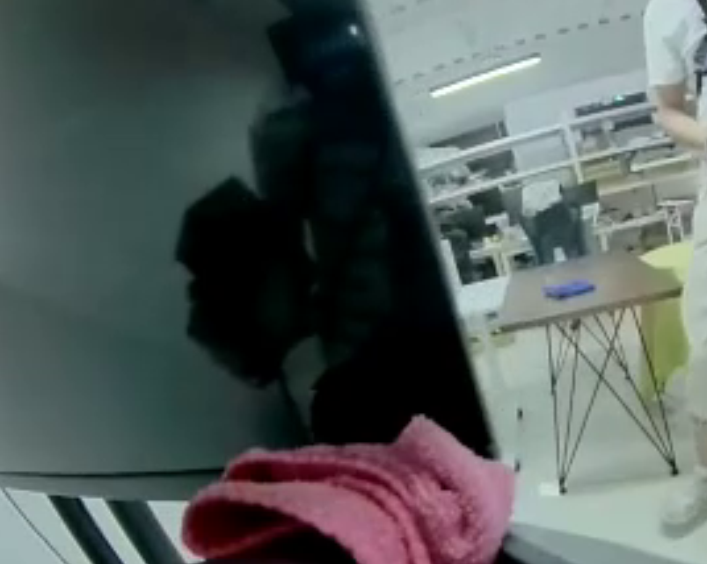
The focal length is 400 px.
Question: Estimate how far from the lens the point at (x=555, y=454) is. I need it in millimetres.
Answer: 1425 mm

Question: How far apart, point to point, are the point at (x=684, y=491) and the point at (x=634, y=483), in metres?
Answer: 0.221 m

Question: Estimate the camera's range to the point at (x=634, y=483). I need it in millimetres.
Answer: 1070 mm

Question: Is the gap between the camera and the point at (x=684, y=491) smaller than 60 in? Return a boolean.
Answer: true

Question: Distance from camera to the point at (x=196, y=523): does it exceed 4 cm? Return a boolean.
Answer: true

